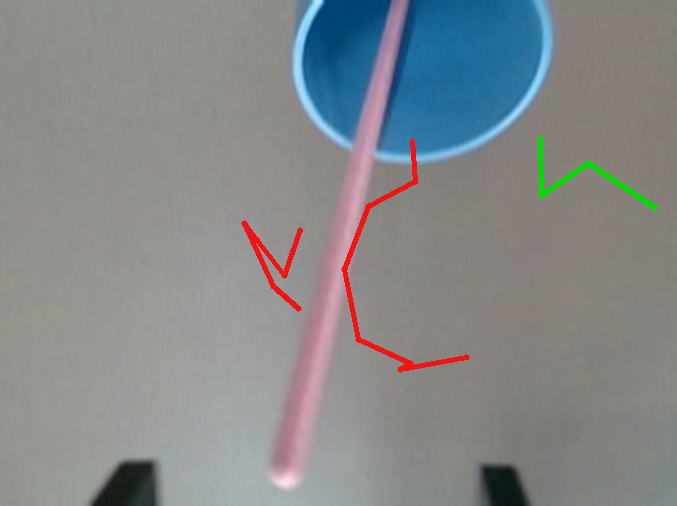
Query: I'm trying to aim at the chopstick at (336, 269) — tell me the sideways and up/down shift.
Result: 0.1 cm to the right / 3.8 cm up
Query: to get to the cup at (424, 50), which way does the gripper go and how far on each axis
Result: 2.9 cm to the right / 10.1 cm up / 13.7 cm forward
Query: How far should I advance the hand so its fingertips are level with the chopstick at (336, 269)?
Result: 5.1 cm
